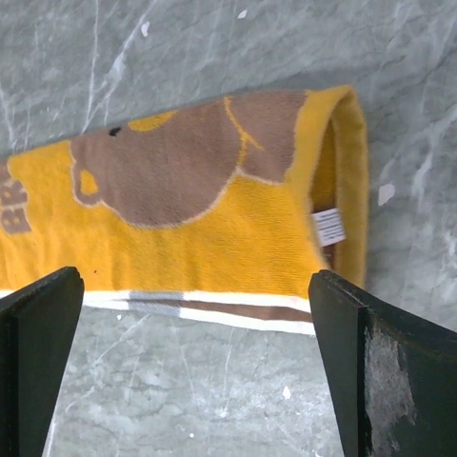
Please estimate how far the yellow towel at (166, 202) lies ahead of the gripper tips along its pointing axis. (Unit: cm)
Roughly 9.2 cm ahead of the tips.
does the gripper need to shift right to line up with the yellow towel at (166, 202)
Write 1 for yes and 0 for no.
0
